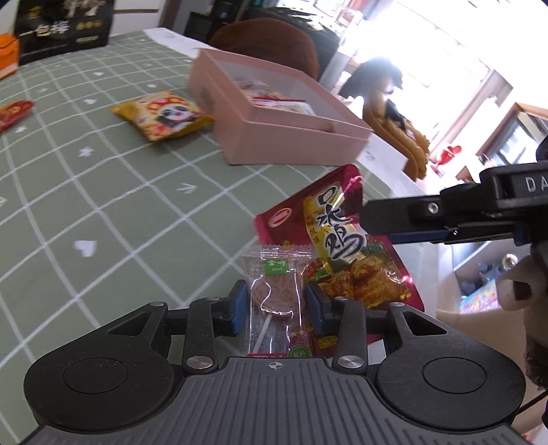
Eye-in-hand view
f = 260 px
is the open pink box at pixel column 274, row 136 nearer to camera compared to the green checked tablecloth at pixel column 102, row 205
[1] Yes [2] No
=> 2
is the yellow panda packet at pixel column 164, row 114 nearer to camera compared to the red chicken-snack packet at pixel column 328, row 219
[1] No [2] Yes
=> 1
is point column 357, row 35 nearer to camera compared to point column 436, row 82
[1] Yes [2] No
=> 1
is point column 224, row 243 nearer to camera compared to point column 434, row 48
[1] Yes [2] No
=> 1
